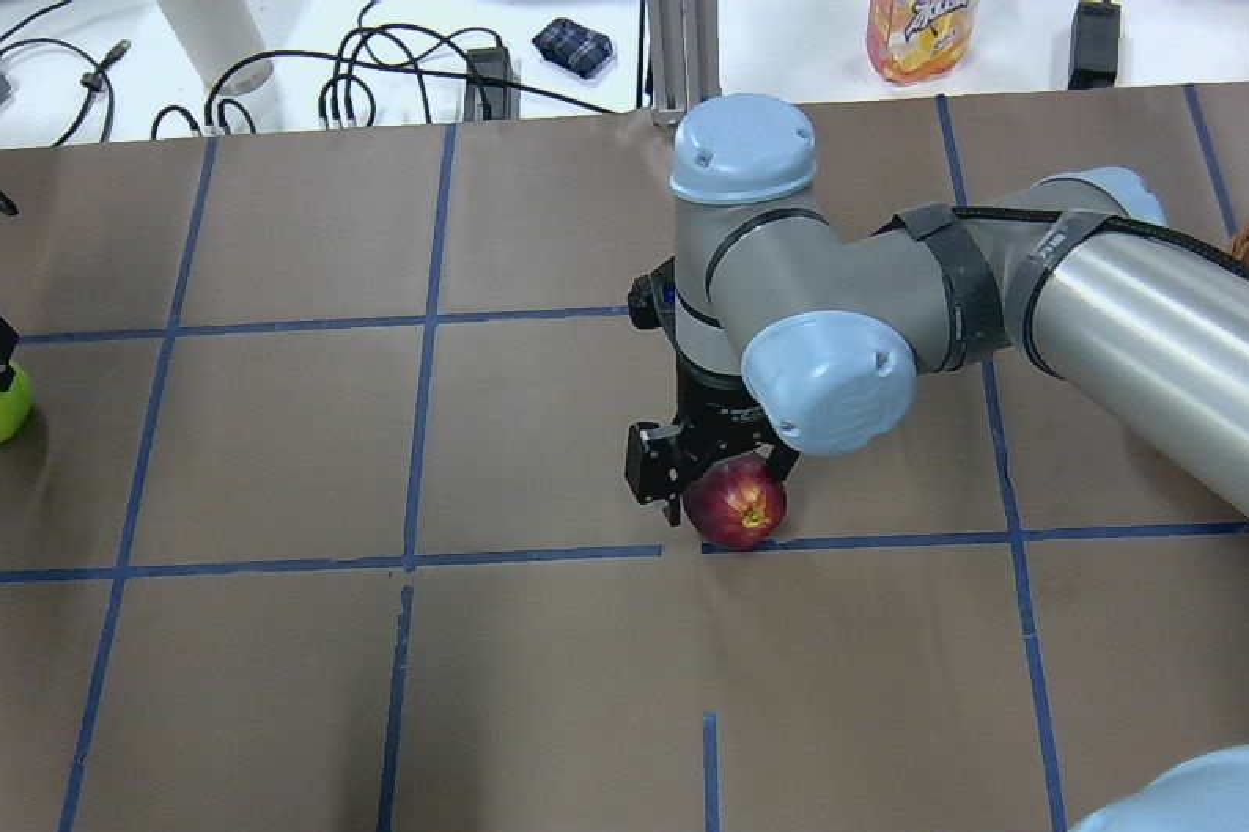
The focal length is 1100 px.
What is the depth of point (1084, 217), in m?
0.516
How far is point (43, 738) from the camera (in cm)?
85.1
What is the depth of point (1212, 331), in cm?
42.3
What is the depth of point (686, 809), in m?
0.798
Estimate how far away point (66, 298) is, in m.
1.035
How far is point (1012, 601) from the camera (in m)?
0.851
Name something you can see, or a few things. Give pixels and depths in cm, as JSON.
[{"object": "orange drink bottle", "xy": [906, 43], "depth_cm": 114.8}]
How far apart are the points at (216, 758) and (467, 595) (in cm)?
22.4
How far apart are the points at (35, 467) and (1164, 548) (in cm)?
94.5
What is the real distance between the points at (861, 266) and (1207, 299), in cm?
16.2
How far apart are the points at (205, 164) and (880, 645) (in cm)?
81.5
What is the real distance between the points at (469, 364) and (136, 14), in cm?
73.5
